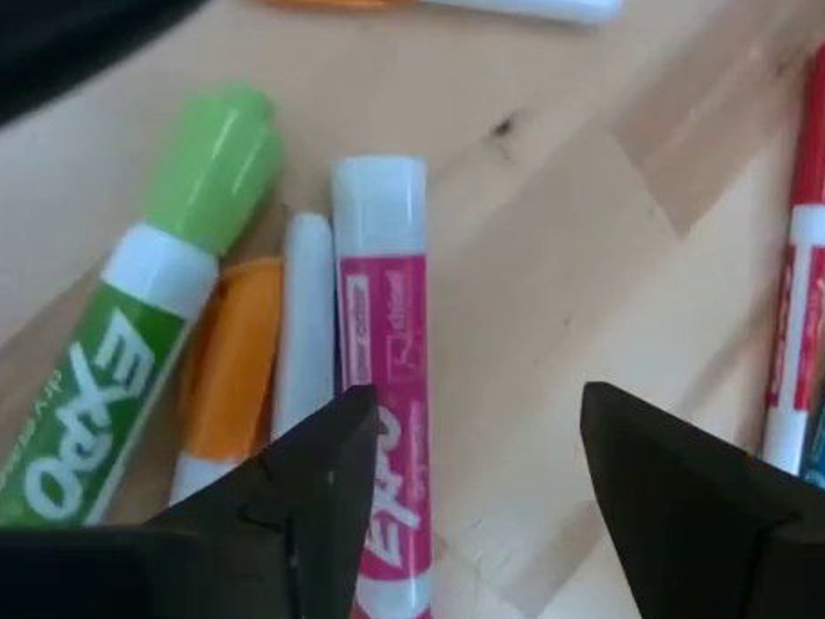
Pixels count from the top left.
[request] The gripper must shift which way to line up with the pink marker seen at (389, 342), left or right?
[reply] Left.
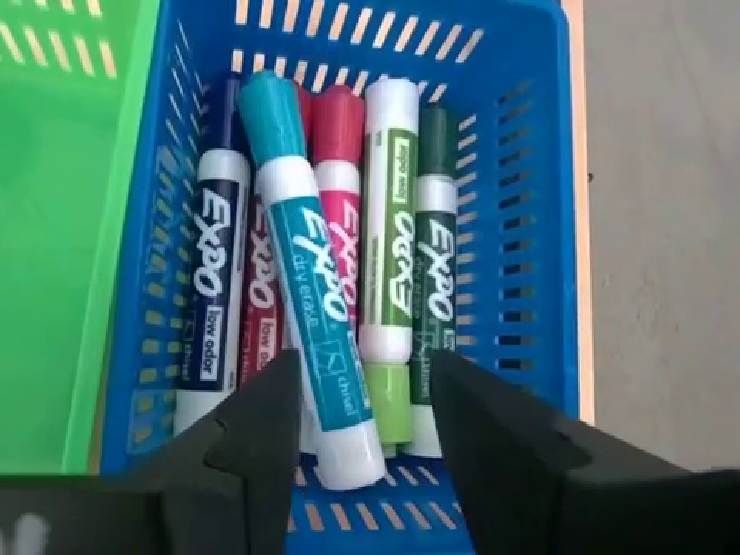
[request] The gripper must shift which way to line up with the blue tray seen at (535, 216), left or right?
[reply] Right.
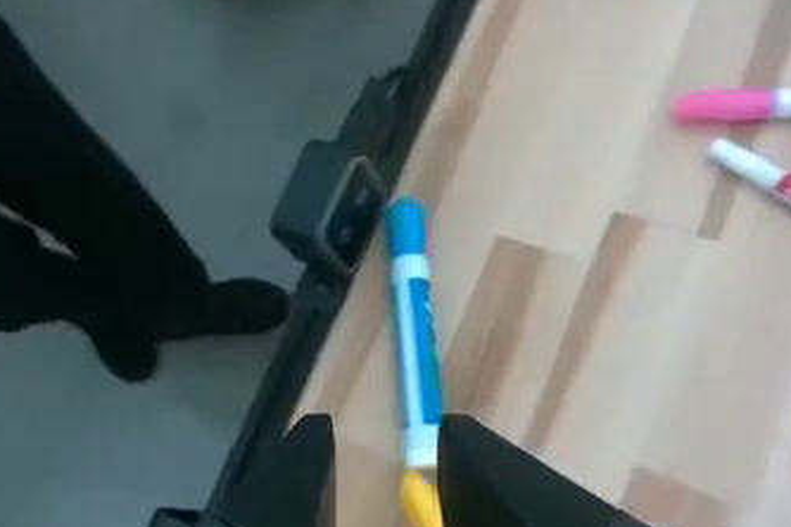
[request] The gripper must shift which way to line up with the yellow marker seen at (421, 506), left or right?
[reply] Right.
